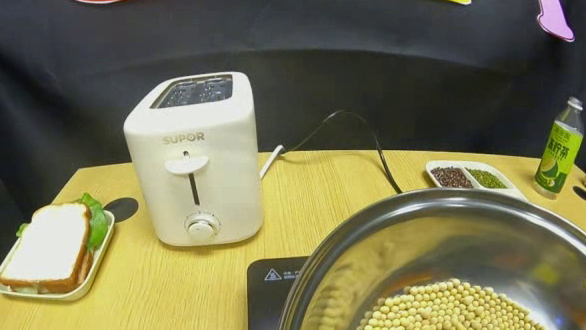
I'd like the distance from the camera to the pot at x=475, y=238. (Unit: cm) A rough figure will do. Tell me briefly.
Estimated at 20cm.

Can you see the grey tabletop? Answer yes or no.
No.

